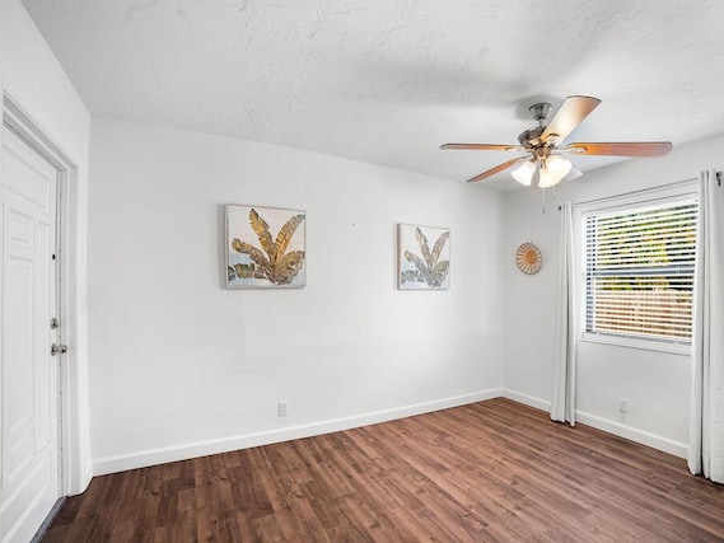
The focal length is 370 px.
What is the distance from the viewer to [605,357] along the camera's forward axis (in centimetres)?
328

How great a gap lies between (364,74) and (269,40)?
514 mm

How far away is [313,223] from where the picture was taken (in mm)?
3229

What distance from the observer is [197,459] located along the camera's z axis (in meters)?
2.77

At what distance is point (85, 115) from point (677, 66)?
346cm

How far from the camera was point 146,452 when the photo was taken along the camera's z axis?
2.66m

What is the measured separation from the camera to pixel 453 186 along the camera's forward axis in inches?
157

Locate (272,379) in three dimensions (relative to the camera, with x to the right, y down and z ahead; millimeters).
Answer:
(-730, 893, 3060)

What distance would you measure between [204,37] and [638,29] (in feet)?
6.39

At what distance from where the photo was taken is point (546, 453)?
2811 millimetres

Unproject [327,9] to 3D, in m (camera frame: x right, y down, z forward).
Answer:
(-0.14, -1.09, 1.52)

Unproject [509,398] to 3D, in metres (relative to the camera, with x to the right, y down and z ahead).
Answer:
(1.72, 1.48, 4.18)

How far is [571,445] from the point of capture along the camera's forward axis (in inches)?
116

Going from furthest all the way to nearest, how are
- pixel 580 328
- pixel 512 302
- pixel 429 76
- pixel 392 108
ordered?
pixel 512 302 > pixel 580 328 > pixel 392 108 > pixel 429 76

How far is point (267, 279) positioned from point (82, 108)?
1598 mm

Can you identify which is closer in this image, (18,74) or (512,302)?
(18,74)

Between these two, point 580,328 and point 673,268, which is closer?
point 673,268

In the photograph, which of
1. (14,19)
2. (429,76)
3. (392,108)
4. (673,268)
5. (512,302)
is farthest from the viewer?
(512,302)

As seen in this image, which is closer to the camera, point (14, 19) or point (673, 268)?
point (14, 19)

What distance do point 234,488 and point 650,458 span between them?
305cm

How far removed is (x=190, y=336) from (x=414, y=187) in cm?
245

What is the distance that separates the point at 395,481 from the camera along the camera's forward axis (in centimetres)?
244

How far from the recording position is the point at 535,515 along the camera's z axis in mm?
2047
